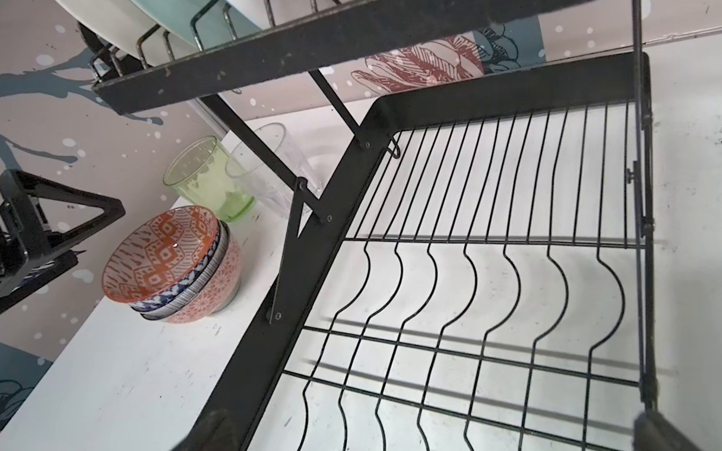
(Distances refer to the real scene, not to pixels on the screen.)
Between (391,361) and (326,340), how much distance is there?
0.248 ft

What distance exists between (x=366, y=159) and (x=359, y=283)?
0.422 ft

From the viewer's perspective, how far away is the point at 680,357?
222 mm

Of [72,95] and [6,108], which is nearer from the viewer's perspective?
[6,108]

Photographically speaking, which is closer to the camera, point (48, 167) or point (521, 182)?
point (521, 182)

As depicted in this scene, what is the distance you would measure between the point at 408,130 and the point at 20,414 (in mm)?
581

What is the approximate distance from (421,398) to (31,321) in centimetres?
63.0

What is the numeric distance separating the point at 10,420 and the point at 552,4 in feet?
2.693

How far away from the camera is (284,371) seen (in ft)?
1.185

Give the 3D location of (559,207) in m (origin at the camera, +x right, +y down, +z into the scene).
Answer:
(0.170, -0.014, 0.315)

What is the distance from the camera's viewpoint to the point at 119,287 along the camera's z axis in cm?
46.7

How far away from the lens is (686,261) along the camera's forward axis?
248 millimetres

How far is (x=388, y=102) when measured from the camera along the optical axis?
451 mm

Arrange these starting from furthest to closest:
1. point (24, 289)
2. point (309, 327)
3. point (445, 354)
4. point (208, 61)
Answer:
point (24, 289) → point (309, 327) → point (445, 354) → point (208, 61)

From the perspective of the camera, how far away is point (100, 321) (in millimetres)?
632

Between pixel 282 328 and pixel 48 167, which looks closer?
pixel 282 328

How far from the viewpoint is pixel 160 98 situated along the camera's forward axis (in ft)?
0.718

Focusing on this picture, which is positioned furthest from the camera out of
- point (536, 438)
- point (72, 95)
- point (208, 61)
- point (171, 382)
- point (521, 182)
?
point (72, 95)

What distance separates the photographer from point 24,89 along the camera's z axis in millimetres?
659

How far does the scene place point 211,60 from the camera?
7.03 inches

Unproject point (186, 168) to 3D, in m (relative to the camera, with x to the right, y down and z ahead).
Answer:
(-0.230, -0.076, 0.599)

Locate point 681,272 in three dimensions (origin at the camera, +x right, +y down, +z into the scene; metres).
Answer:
(0.225, 0.031, 0.246)

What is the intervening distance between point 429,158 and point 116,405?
1.391ft
